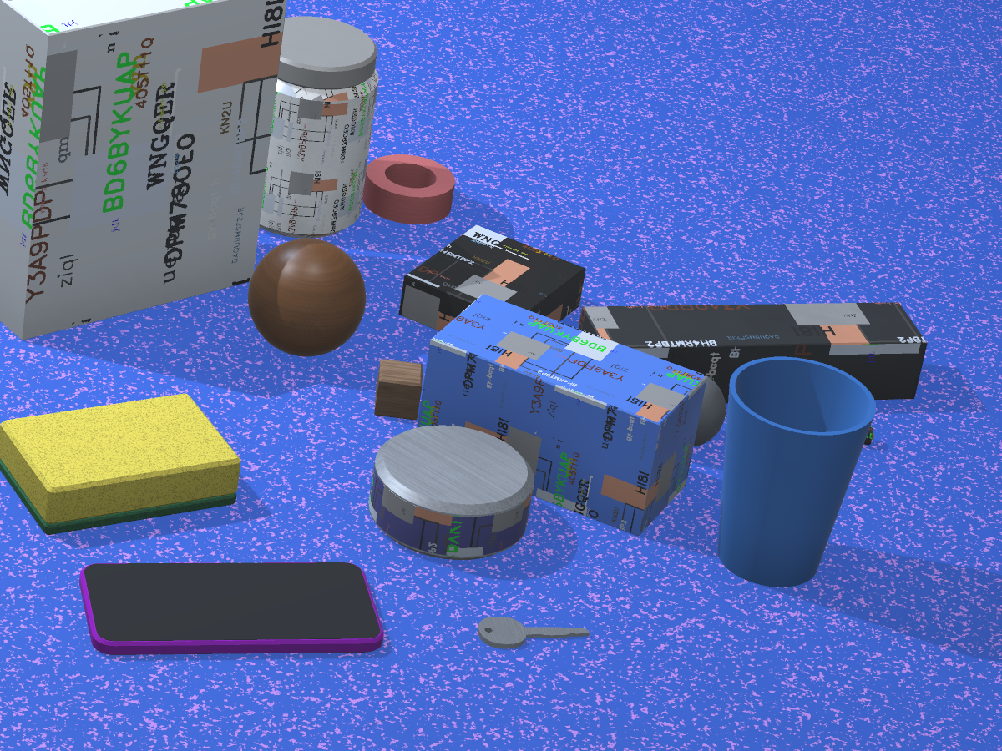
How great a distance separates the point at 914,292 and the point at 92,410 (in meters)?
0.565

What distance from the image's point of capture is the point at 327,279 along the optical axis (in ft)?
6.608

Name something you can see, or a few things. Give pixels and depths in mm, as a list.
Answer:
- block (398, 389): 1999 mm
- key (518, 633): 1840 mm

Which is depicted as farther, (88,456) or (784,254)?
(784,254)

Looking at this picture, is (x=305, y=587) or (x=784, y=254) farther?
(x=784, y=254)

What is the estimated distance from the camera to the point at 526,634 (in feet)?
6.042

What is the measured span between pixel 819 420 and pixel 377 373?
0.269m

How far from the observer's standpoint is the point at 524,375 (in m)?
1.929

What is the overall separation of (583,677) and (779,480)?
0.152 m

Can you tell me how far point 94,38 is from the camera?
6.395 ft

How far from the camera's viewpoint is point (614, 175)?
2301 mm

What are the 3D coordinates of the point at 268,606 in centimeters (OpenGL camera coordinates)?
(-11.7, -11.6, -182.1)

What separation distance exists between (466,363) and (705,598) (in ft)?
0.598

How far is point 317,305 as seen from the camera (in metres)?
2.011

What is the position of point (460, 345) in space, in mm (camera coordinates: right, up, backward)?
(-22, 16, -1945)

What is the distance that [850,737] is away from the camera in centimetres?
180.9

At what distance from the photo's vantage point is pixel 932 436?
207.6 cm
